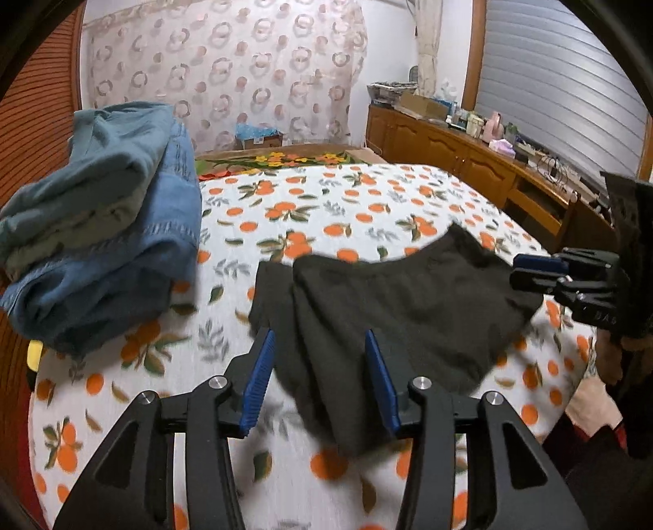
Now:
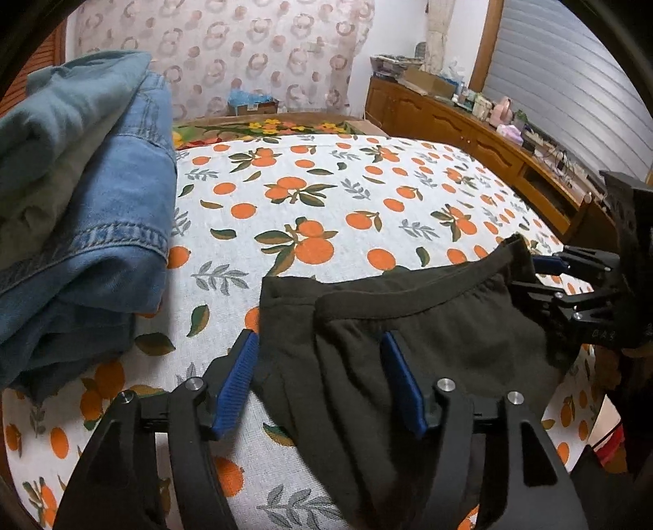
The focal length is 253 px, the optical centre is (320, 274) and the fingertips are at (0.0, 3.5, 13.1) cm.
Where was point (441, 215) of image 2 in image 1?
[404, 223]
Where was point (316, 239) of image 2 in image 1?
[300, 244]
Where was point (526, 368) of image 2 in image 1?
[466, 330]
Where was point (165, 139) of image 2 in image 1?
[193, 175]
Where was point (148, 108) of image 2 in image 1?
[179, 152]
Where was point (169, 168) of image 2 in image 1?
[197, 195]
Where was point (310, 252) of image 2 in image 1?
[294, 252]
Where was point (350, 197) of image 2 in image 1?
[329, 214]
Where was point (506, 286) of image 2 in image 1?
[446, 262]
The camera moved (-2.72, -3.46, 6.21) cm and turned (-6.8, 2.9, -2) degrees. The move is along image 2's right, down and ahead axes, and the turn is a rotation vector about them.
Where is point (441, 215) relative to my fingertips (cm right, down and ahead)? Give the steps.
Same point in image 1: (404, 223)
Lens distortion: too large to triangulate
Depth ≈ 22.0 cm
Right of the camera ≈ 11.7 cm
Down from the camera ≈ -5.8 cm
From the fingertips = (right, down, depth) - fingertips = (11.7, -5.8, 22.0) - (0.0, 3.5, 13.1) = (11.7, -9.3, 8.9) cm
If I closed now, would that point be between the fingertips? no
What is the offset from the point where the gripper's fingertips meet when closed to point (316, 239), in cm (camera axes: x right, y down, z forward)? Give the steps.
Same point in image 1: (300, 244)
Lens distortion: small
Corrected for the turn = (300, 244) rotated by (6.8, -2.9, 2) degrees = (288, 212)
Shift in x = 288 - 316 = -28 px
Pixels from centre = 288 - 320 = -32 px
Depth = (focal length * move right - pixels from centre * move ahead) / shift = (253 * (-2.72) - (-32) * 6.21) / (-28) = (-688.16 - (-198.72)) / (-28) = -489.44 / (-28) = 17.5 cm
Right of the camera = (x - centre x) * depth / focal length = (316 - 320) * 17.5 / 253 = -0.3 cm
Down from the camera = (y - centre y) * depth / focal length = (239 - 274) * 17.5 / 253 = -2.4 cm
From the fingertips = (right, down, depth) - fingertips = (-0.3, -2.4, 17.5) - (0.0, 3.5, 13.1) = (-0.3, -5.9, 4.4) cm
If I closed now, would that point be between the fingertips? no
